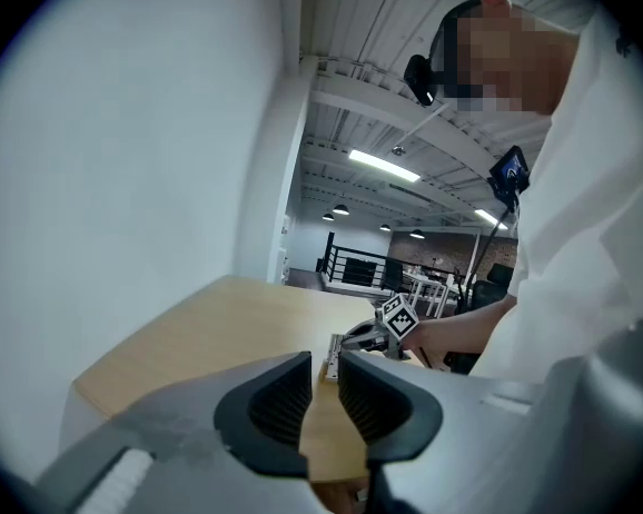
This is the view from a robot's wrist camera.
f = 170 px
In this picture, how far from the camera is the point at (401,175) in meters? 2.26 m
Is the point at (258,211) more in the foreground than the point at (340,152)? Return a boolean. True
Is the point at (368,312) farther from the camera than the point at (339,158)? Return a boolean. False
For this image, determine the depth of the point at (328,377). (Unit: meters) 0.38 m
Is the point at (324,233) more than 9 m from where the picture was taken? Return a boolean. False
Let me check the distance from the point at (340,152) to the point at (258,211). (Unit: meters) 2.58 m
